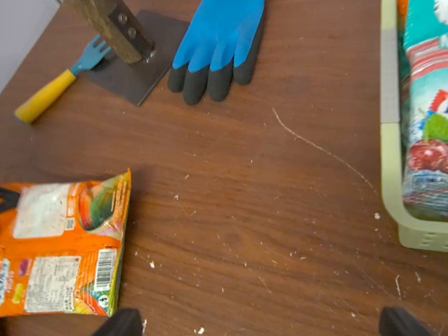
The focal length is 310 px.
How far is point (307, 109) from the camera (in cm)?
34.0
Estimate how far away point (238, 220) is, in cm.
30.5
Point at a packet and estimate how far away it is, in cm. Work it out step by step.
Location: (57, 251)
Edges: (58, 183), (61, 312)
Size in pixels = √((61 − 58)² + (312 − 183)²) = 129 px
Physical size ≈ 13.5 cm
Depth = focal length × physical size / size in pixels = 310 × 13.5 / 129 = 32.4 cm
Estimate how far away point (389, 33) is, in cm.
24.7
